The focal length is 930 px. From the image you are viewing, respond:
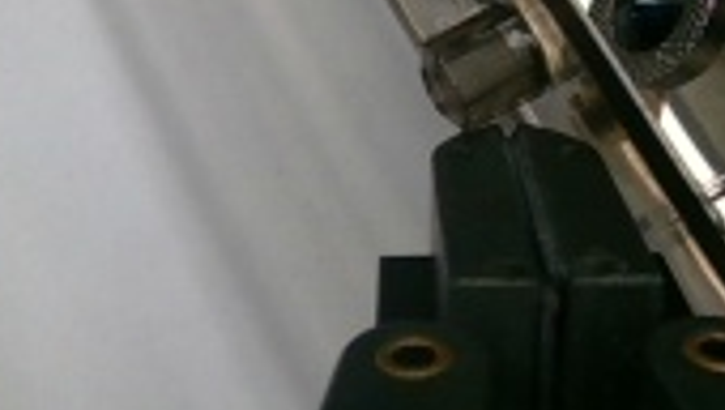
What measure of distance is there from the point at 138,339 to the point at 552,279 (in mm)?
120

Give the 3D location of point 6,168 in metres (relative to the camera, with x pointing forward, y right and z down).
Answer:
(0.190, -0.070, -0.008)

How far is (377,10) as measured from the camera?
0.195 m

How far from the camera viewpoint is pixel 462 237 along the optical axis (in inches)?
3.32

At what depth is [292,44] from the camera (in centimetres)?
19.4

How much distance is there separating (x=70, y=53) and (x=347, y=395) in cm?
14.8

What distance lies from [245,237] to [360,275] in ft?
0.078

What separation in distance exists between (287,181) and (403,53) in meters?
0.036

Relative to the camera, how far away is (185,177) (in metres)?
0.188

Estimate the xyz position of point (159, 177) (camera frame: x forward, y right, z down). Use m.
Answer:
(0.188, -0.040, -0.006)

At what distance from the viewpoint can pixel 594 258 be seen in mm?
78

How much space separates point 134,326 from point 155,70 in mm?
52

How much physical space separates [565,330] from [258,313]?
11.1 cm

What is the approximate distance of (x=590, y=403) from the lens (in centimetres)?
7.7

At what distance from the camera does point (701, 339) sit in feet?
0.234

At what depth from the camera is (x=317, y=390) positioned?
0.582 feet

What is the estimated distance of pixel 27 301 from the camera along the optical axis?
18.4cm

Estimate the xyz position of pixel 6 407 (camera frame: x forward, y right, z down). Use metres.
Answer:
(0.179, -0.065, 0.037)
